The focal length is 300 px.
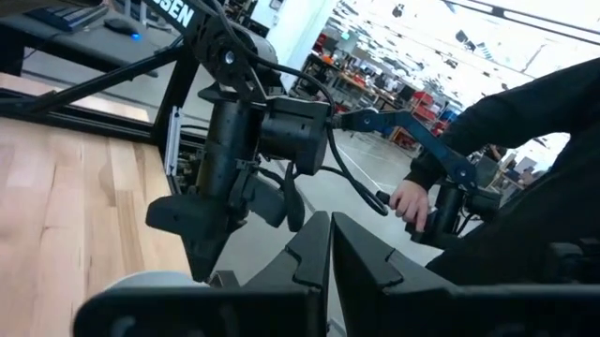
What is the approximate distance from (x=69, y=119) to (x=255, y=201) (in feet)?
1.64

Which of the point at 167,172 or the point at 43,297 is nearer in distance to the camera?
the point at 43,297

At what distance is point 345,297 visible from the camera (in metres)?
0.08

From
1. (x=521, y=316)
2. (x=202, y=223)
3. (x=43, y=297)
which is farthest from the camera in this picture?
(x=43, y=297)

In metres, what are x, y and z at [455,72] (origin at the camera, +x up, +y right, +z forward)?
(1.583, 2.440, 4.827)

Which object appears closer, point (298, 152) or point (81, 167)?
point (298, 152)

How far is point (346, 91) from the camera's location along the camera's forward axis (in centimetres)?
553.9

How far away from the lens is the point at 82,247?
15.78 inches

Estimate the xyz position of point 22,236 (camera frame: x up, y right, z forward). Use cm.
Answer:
(-8.1, -34.9, 37.3)

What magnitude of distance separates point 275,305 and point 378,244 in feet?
0.16

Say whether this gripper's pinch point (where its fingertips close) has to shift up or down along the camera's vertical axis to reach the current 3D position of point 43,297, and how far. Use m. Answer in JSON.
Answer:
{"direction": "down", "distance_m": 0.120}

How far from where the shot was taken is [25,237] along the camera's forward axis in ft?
1.23

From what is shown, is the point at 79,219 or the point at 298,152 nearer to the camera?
the point at 298,152

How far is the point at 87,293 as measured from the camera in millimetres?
357

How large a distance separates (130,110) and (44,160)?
0.29 meters

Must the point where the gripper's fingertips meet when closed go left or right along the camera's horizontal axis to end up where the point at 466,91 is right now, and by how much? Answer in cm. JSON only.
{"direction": "right", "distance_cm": 260.5}

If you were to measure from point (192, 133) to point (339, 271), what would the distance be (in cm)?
72.1

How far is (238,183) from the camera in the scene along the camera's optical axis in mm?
308

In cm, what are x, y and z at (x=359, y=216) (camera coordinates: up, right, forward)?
(-46.3, 57.7, 309.1)

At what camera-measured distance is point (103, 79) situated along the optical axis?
1.854 feet

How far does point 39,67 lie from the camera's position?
6.546ft

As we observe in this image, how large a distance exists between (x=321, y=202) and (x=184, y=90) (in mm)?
2343

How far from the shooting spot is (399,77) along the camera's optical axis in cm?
520.4

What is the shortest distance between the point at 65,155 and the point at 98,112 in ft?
0.53

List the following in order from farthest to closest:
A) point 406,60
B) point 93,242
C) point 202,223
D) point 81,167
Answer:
point 406,60
point 81,167
point 93,242
point 202,223

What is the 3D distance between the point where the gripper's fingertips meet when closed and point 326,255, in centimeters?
3.8

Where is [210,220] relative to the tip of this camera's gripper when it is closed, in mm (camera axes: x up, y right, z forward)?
(-25, -92, 159)
